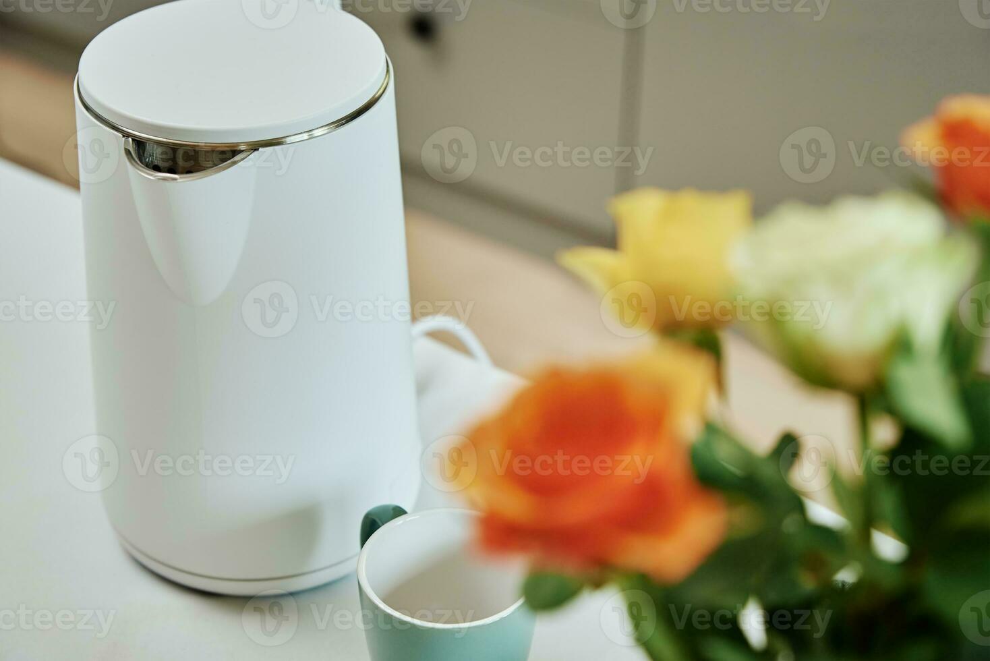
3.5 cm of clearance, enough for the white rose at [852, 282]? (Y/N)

N

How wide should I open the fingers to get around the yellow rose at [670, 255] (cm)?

5.3

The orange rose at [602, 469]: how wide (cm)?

6.4

